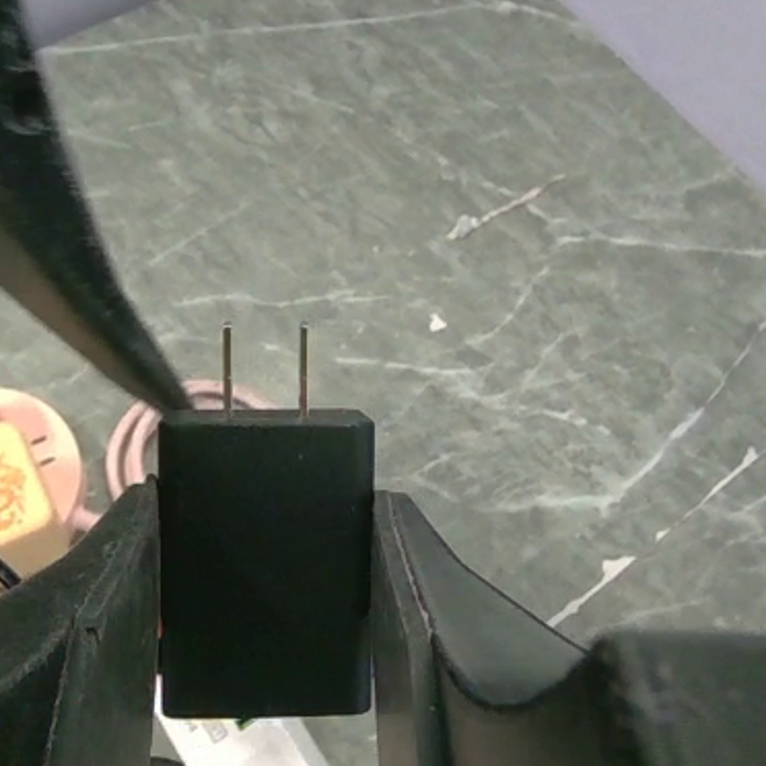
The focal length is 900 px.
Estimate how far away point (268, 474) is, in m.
0.142
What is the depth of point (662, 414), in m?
0.547
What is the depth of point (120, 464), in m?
0.494
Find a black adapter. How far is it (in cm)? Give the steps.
Pixel: (264, 470)
Edges: (266, 410), (266, 715)
Size in the image = 715 - 410 = 305 px
Physical size ≈ 4.9 cm
Distance = focal length * physical size / size in the image = 900 * 4.9 / 305 = 14.5 cm
